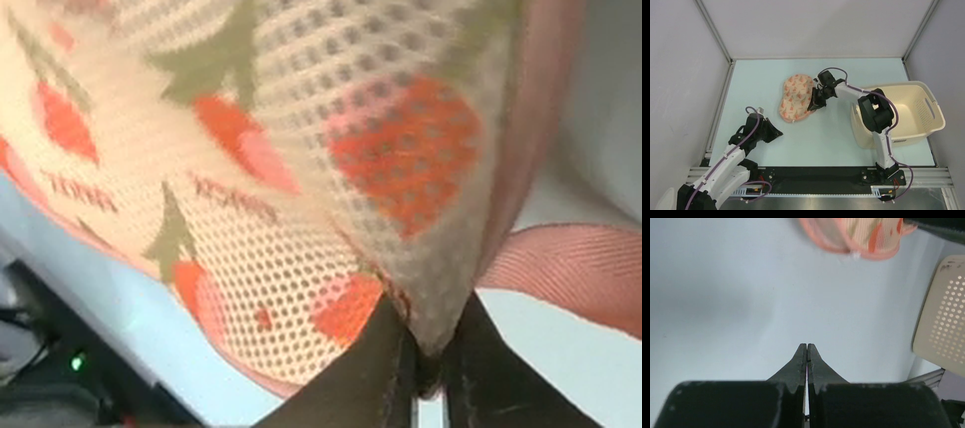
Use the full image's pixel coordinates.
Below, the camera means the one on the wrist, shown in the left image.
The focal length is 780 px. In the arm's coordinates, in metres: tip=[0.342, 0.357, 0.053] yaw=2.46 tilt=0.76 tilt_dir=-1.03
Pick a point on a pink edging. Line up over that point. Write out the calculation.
Pink edging: at (631, 287)
Going straight down, the gripper lands at: (527, 217)
Error right in the image ≈ 0.026 m
Error up in the image ≈ -0.005 m
Image right, in the arm's axes = (cos(yaw), sin(yaw)) = (cos(2.46), sin(2.46)) = (-0.777, 0.630)
Image up, in the arm's axes = (-sin(yaw), cos(yaw)) = (-0.630, -0.777)
Move = error right × image right + error up × image up = 0.026 × (-0.777, 0.630) + (-0.005) × (-0.630, -0.777) = (-0.017, 0.020) m
New position = tip + move = (0.342, 0.357) + (-0.017, 0.020) = (0.325, 0.377) m
Distance to move = √((-0.017)² + 0.020²) = 0.026 m
Already lined up (within 0.02 m)? 0.026 ≥ 0.02, so no
